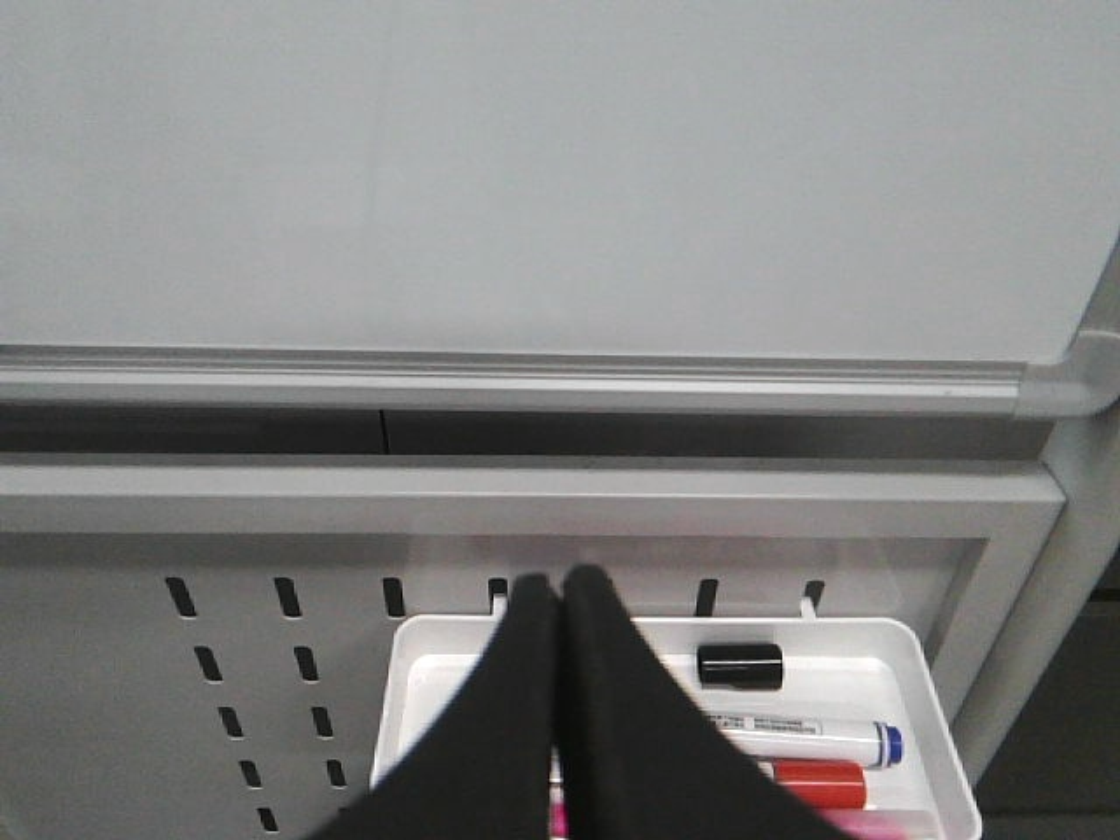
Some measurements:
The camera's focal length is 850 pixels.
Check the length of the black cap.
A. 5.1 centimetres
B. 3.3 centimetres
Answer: B.
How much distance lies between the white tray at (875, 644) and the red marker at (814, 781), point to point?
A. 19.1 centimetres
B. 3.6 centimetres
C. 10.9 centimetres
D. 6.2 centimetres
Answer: D.
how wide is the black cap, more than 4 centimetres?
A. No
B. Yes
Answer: A.
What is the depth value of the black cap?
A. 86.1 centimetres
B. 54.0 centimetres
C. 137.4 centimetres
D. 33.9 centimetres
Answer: D.
